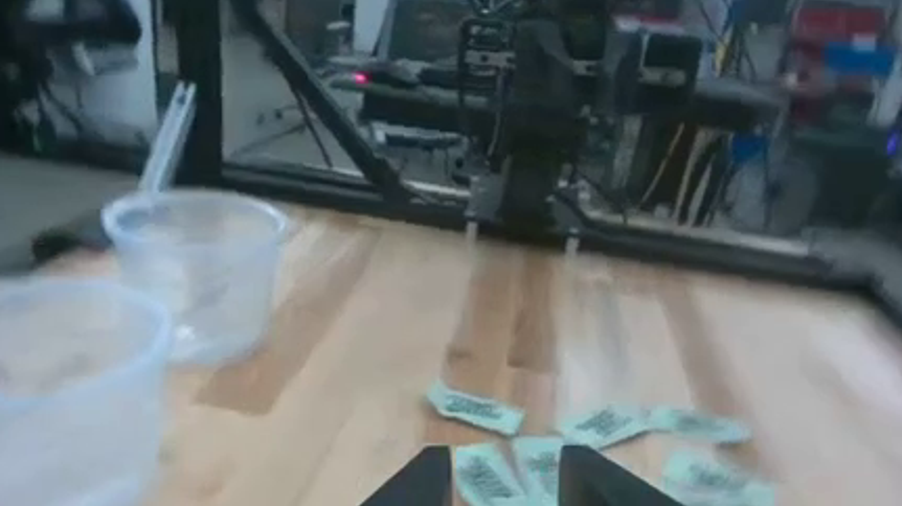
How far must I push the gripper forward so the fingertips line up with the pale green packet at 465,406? Roughly 28.6 centimetres ahead of the tips.
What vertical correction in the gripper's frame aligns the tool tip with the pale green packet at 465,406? It's 12.2 centimetres down.
